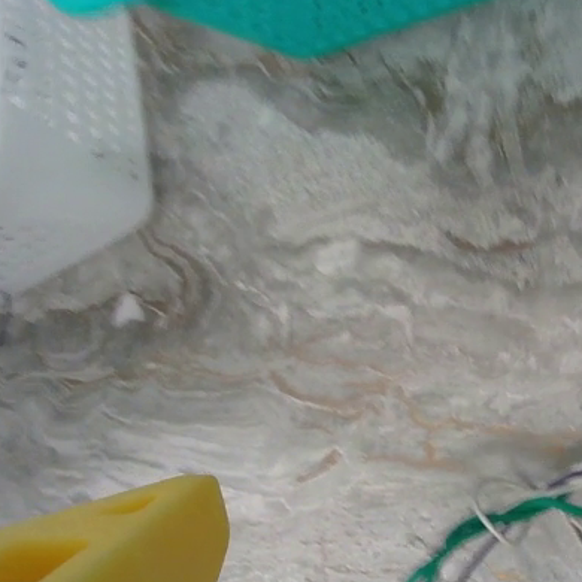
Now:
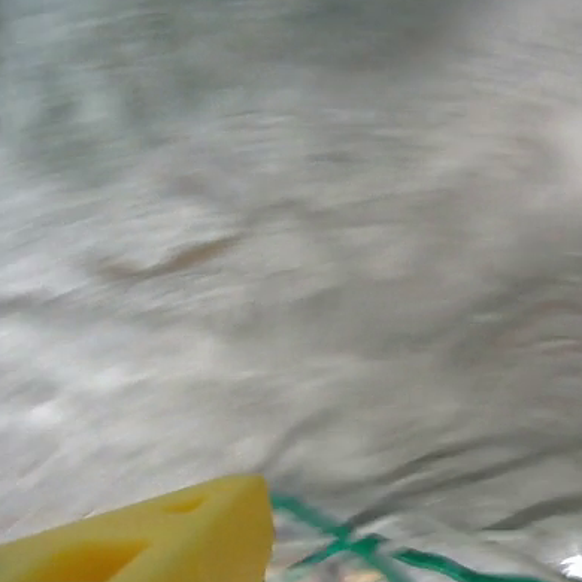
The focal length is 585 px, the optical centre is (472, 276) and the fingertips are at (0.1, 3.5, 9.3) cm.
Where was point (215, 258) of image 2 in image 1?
[522, 251]
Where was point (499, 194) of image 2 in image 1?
out of view
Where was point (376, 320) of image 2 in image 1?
out of view
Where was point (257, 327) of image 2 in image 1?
[535, 292]
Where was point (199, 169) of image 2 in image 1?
[526, 203]
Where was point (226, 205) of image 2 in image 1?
[536, 224]
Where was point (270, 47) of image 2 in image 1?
out of view
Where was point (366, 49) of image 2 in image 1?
out of view
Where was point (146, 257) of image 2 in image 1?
[485, 242]
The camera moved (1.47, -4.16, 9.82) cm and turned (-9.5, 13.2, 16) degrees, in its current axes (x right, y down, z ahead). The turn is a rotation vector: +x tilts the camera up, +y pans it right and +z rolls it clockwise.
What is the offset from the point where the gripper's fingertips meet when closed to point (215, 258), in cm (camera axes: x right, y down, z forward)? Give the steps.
Same point in image 1: (522, 251)
Lens distortion: small
Corrected for the turn = (522, 251) rotated by (9.5, -13.2, -16) degrees = (365, 158)
Shift in x = 365 - 215 = 150 px
Pixels from centre = 365 - 472 = -107 px
Depth = (focal length * move right - pixels from centre * move ahead) / shift = (585 * 1.47 - (-107) * 9.82) / 150 = (859.95 - (-1050.74)) / 150 = 1910.69 / 150 = 12.7 cm
Right of the camera = (x - centre x) * depth / focal length = (215 - 472) * 12.7 / 585 = -5.6 cm
Down from the camera = (y - centre y) * depth / focal length = (258 - 276) * 12.7 / 585 = -0.4 cm
Offset = (right, down, depth) - fingertips = (-5.6, -0.4, 12.7) - (0.1, 3.5, 9.3) = (-5.7, -3.9, 3.4) cm
Between the fingers? no
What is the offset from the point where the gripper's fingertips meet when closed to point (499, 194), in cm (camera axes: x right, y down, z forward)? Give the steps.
Same point in image 1: out of view, so can't triangulate
Depth by eye: about 11.6 cm
Right of the camera = (x - centre x) * depth / focal length = (499 - 472) * 11.6 / 585 = 0.5 cm
Down from the camera = (y - centre y) * depth / focal length = (194 - 276) * 11.6 / 585 = -1.6 cm
Offset = (right, down, depth) - fingertips = (0.5, -1.6, 11.6) - (0.1, 3.5, 9.3) = (0.4, -5.1, 2.3) cm
Between the fingers? no
